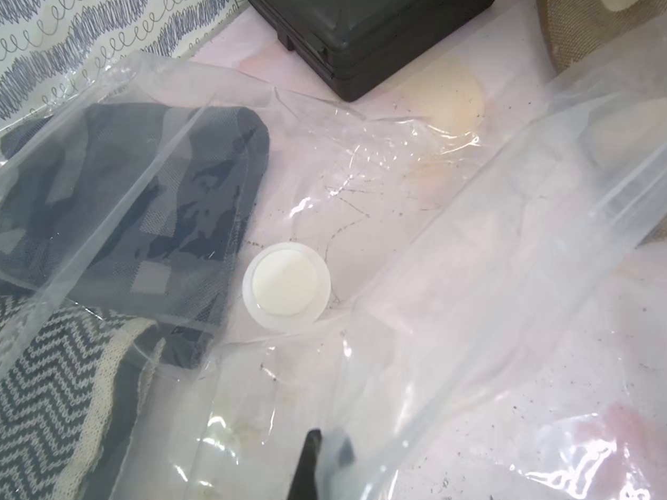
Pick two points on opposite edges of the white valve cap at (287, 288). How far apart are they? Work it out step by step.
True size ≈ 7.0 cm
Edges: (241, 288), (331, 288)
Apparent size = 331 − 241 = 90 px
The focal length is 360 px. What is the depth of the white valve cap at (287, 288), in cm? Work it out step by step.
Depth = focal length × true size / apparent size = 360 × 7.0 / 90 = 28.0 cm
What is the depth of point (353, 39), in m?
0.290
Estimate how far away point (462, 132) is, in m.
0.304
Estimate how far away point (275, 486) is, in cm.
23.1
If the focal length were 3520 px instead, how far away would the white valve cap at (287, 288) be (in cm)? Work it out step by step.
Depth = focal length × true size / apparent size = 3520 × 7.0 / 90 = 273.8 cm
